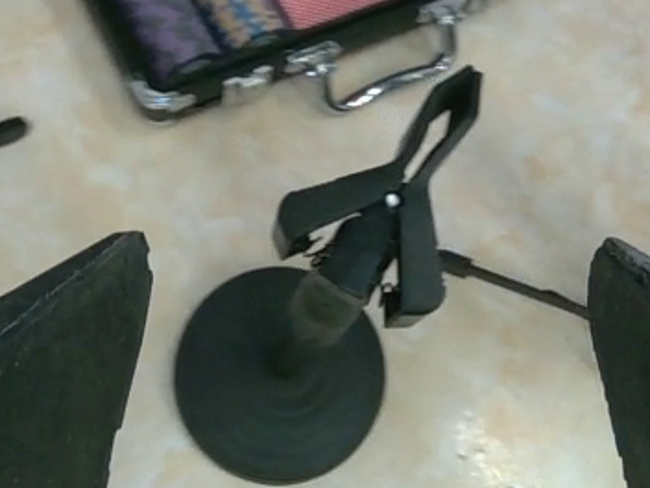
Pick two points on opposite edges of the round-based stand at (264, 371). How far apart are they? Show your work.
Real size ~ 10.7 cm
Edges: (190, 318), (362, 440)
Apparent size = sqrt((362 - 190)**2 + (440 - 318)**2) = 211 px
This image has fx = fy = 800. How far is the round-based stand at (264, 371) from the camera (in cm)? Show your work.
Depth = focal length * real size / apparent size = 800 * 10.7 / 211 = 40.6 cm
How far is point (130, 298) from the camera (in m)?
0.139
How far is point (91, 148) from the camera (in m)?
0.451
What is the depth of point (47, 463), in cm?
10.4
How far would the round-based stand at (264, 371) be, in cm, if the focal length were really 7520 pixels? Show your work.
Depth = focal length * real size / apparent size = 7520 * 10.7 / 211 = 381.3 cm
